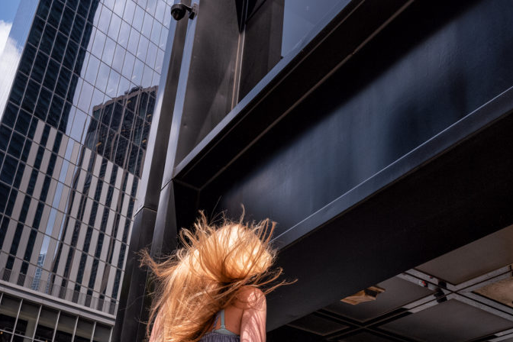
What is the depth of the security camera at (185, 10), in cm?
660.5
